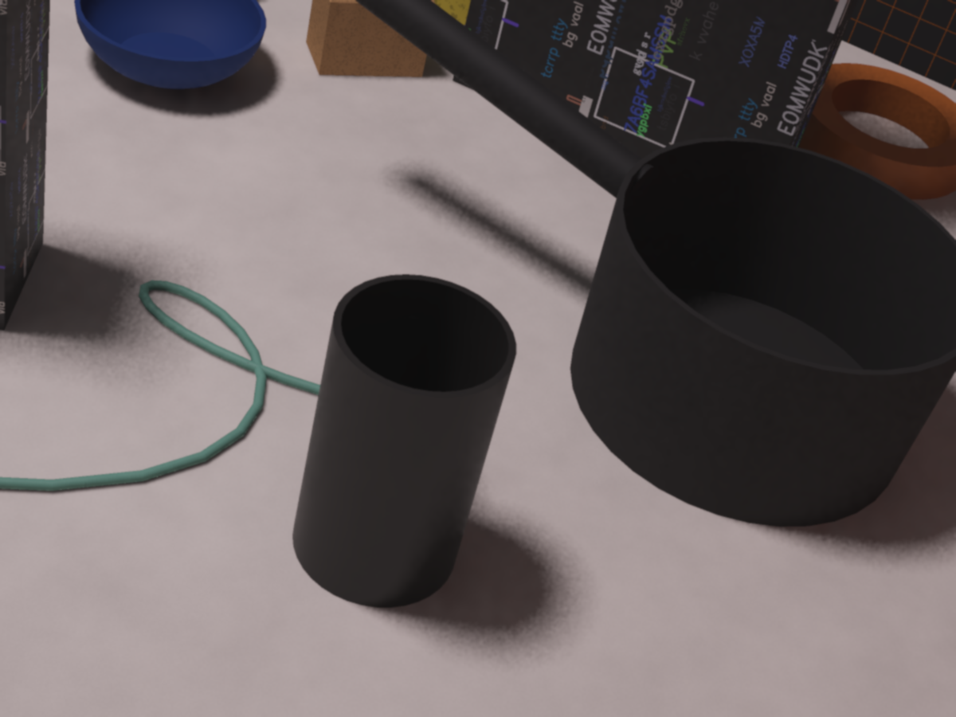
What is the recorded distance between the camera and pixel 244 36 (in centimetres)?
87.3

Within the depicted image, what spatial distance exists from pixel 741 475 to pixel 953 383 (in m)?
0.187

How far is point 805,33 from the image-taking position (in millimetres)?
806

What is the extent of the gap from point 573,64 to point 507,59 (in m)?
0.155

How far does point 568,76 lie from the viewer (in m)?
0.881

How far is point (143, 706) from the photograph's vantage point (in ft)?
1.804

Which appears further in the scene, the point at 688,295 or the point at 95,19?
the point at 95,19

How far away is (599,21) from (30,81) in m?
0.341

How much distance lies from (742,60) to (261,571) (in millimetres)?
402

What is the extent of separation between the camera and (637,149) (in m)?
0.887

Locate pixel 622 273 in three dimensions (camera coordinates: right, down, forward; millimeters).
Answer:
(63, -37, 665)

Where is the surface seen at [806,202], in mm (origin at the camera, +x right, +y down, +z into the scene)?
(163, -77, 765)

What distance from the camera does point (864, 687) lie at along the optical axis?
0.627m

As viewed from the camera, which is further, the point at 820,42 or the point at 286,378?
the point at 820,42

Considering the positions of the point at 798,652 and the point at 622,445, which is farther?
the point at 622,445

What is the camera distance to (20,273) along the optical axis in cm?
68.9

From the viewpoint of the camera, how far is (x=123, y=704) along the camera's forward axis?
549mm
